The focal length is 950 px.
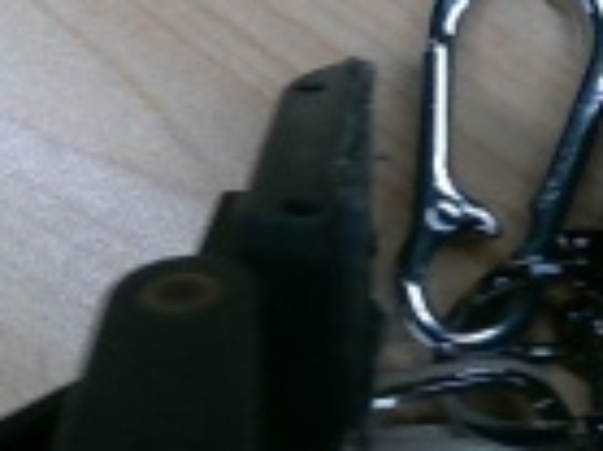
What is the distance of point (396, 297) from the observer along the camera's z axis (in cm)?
9.5

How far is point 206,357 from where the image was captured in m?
0.066

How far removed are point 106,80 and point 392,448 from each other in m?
0.053

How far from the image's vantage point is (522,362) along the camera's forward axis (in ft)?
0.307

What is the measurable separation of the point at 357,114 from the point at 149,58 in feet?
0.118

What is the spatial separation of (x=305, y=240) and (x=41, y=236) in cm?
5.4

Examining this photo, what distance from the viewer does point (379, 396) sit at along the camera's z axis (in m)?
0.094

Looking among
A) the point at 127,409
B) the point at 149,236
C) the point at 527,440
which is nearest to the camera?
the point at 127,409

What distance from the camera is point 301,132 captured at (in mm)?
82

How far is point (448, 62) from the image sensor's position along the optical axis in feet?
0.348

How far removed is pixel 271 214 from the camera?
73mm

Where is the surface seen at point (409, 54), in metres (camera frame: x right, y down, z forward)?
(0.013, -0.020, 0.108)

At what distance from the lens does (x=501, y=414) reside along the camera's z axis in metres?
0.095

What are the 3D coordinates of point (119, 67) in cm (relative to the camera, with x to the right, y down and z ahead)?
(-2.1, -1.9, 11.2)

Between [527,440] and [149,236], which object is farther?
[149,236]

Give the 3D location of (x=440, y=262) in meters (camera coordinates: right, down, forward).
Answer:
(0.014, 0.004, 0.097)

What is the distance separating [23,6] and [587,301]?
2.84 inches

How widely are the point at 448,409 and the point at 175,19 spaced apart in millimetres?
54

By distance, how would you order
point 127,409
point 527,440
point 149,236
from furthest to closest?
1. point 149,236
2. point 527,440
3. point 127,409

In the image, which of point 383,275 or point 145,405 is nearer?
point 145,405

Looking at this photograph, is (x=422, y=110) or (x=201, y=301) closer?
(x=201, y=301)

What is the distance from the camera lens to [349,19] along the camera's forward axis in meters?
0.108

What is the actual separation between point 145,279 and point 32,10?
53 mm
